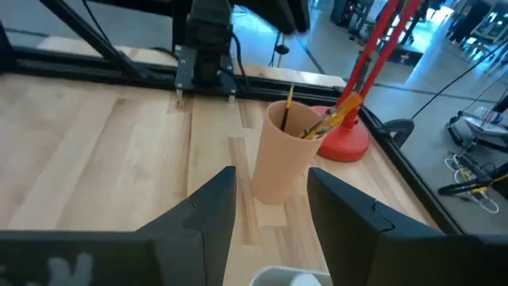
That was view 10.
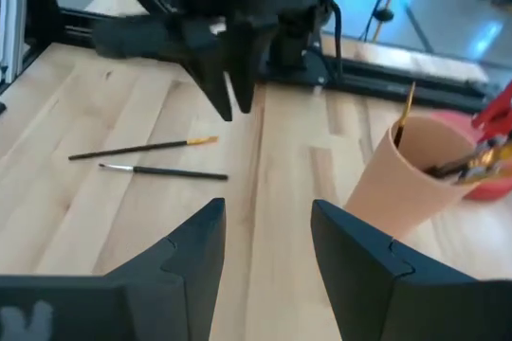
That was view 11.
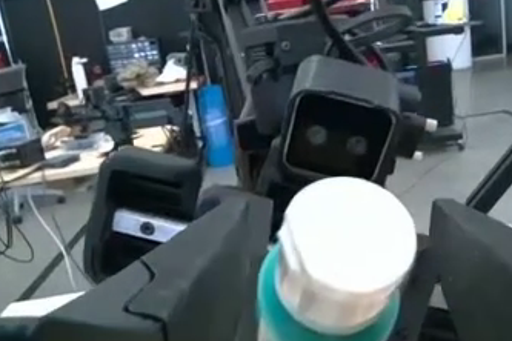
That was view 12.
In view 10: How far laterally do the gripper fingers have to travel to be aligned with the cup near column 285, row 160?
2.8 cm right.
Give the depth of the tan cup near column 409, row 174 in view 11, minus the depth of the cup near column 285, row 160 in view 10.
-8.3 cm.
